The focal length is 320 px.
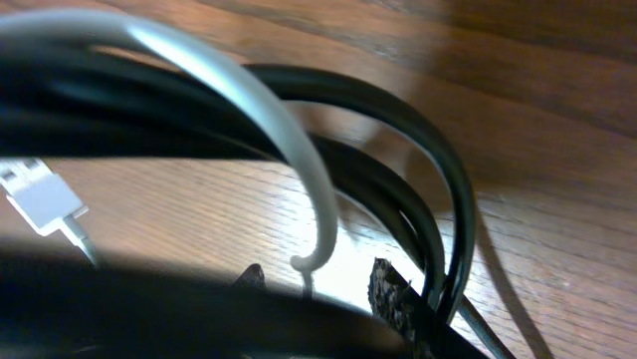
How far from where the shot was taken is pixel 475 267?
0.104m

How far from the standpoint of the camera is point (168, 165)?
0.480 ft

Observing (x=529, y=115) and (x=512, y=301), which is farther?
(x=512, y=301)

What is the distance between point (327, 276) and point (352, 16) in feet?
0.316

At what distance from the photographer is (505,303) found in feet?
0.344

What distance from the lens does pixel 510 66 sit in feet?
0.264

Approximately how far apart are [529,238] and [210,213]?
4.82 inches

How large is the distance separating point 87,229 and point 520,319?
0.232 meters

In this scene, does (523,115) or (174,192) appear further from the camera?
(174,192)

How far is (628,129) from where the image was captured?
0.248 ft

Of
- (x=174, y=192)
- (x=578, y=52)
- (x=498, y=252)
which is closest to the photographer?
(x=578, y=52)

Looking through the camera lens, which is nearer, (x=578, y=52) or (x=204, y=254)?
(x=578, y=52)

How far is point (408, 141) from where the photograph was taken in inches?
4.01

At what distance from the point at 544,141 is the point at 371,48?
0.171 feet

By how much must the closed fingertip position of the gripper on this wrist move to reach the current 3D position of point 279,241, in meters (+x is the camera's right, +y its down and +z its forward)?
(-0.015, -0.008, 0.041)

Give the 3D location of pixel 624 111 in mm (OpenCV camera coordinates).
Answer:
(72, -16, 75)

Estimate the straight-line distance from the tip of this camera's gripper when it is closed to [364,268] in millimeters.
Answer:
35

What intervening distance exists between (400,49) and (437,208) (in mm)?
51

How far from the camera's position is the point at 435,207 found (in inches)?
4.16

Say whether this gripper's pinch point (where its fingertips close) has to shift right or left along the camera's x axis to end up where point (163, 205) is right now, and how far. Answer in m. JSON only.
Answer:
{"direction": "left", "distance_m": 0.075}

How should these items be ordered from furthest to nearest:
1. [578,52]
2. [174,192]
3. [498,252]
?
[174,192] → [498,252] → [578,52]

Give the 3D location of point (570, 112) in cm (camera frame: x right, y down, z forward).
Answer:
(6.3, -1.6, 7.9)

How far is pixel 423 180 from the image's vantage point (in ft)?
0.342

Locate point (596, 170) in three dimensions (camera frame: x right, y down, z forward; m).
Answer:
(0.071, -0.002, 0.081)

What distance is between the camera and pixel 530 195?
9.0 cm

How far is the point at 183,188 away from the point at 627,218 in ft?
0.511

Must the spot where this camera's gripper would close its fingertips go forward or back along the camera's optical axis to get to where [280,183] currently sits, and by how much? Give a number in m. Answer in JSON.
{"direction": "forward", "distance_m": 0.030}
